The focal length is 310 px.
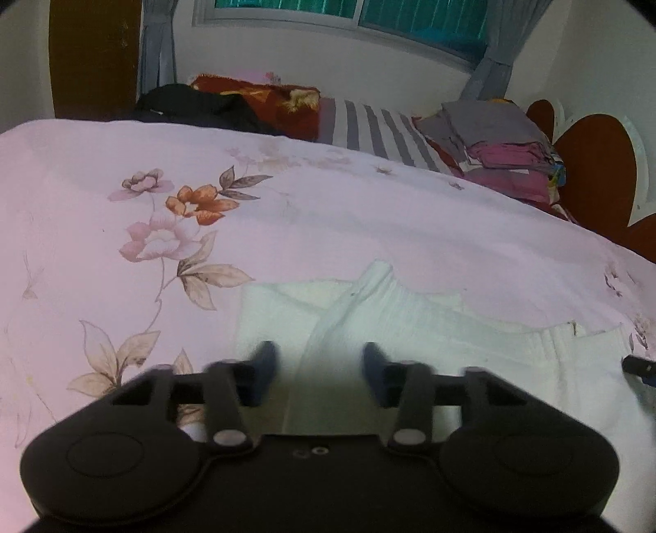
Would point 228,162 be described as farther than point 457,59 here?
No

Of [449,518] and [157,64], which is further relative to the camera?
[157,64]

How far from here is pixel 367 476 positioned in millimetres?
49

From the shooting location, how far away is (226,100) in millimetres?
815

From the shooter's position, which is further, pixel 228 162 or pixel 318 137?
pixel 318 137

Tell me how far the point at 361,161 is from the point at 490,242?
0.572ft

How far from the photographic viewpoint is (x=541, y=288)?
244 mm

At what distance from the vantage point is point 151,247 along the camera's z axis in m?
0.186

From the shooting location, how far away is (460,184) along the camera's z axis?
1.186 ft

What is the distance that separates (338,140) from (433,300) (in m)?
0.992

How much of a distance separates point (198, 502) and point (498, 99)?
1.896 metres

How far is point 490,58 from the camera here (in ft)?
3.816

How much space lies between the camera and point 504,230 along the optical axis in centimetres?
29.7

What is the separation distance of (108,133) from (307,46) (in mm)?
1463

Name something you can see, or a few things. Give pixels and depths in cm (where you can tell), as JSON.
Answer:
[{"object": "red patterned pillow", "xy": [267, 99], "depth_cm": 97.9}, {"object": "pink floral bedspread", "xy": [328, 213], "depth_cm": 24.6}, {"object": "striped cloth", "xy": [369, 127], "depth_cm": 122.3}, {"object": "small cream-white knitted garment", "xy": [410, 328], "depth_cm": 18.2}, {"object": "red headboard", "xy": [595, 164]}, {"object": "black bag", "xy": [197, 107], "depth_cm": 76.7}]

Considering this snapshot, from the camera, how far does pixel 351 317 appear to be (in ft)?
0.586

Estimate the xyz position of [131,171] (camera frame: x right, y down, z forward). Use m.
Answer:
(-0.180, -0.100, 0.236)

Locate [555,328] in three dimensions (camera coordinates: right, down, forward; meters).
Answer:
(0.212, 0.046, 0.211)
